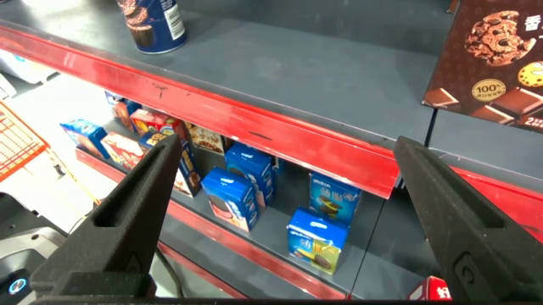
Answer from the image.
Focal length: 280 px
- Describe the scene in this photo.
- A gripper's two dark fingers reach toward grey store shelves with red front edges. Blue, red and brown packages stand on the shelves, including a brown box with a cookie pictured on it. Part of an orange wire basket or cart shows at the left against a bright floor.
- How much distance separates the camera from the chocolate box at (x=501, y=58), in mm?
- About 190 millimeters.
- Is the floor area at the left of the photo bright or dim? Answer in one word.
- Bright
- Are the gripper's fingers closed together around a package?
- No, they are apart.
